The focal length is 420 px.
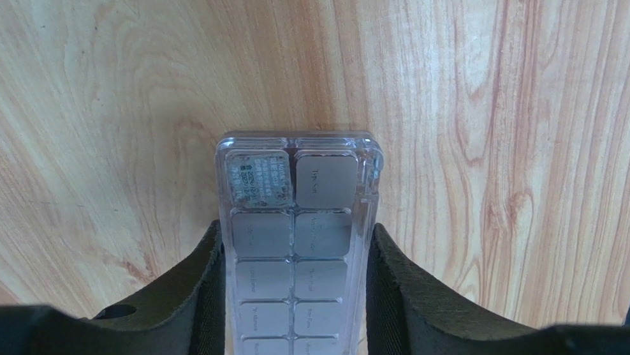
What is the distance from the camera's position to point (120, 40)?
115mm

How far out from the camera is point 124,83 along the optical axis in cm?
12.2

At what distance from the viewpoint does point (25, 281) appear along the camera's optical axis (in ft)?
0.522

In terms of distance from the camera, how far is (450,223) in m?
0.157

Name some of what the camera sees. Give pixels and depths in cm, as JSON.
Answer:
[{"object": "grey-brown gridded palette", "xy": [294, 265], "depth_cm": 14.1}]

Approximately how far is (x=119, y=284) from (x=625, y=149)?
19.4cm

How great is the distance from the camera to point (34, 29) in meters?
0.112

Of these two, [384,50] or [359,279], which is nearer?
[384,50]

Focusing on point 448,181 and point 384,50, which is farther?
point 448,181

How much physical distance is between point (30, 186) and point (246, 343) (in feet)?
0.314

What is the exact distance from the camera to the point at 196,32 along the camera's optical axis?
11.6 cm

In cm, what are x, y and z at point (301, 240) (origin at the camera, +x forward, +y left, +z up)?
(13.6, 0.5, -2.1)

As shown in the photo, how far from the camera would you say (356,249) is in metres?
0.140

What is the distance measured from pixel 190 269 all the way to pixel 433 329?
6.0 centimetres

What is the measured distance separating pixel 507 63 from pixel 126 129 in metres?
0.119

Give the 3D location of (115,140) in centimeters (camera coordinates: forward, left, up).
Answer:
(13.1, 6.4, 1.2)

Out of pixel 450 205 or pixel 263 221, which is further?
pixel 450 205

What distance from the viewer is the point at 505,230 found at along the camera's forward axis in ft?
0.527
